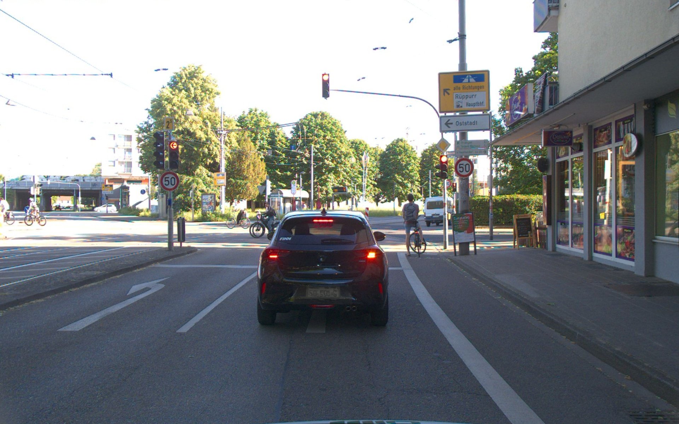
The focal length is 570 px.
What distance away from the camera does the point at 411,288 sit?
34.8 feet

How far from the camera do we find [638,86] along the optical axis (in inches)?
378

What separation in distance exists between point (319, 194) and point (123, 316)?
67603 millimetres

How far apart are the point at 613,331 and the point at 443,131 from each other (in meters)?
11.6

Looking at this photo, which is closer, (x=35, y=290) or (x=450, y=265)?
(x=35, y=290)

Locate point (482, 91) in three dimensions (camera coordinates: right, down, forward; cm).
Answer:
(419, -341, 1742)

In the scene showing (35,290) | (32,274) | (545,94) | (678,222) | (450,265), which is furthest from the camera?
(545,94)

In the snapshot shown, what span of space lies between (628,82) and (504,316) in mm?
4254

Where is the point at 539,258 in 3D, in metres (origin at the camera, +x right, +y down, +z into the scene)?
(4.93, 1.21, 14.49)

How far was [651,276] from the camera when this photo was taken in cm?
1050

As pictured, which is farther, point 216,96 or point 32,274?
point 216,96

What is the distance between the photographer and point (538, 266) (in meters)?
12.7

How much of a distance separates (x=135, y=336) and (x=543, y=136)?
10.6 meters

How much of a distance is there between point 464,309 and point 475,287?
2.34m

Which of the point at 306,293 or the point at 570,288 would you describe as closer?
the point at 306,293

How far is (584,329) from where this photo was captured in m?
6.72

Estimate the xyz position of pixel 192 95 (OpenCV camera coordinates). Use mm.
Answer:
(-15445, -10948, 57885)

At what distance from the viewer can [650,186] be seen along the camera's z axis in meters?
10.6

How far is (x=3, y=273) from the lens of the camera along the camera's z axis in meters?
12.7

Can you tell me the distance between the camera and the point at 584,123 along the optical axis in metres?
13.9

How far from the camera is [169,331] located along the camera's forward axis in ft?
22.6

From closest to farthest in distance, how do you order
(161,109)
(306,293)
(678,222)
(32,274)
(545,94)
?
(306,293)
(678,222)
(32,274)
(545,94)
(161,109)

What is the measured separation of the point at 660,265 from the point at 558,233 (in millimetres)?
6145
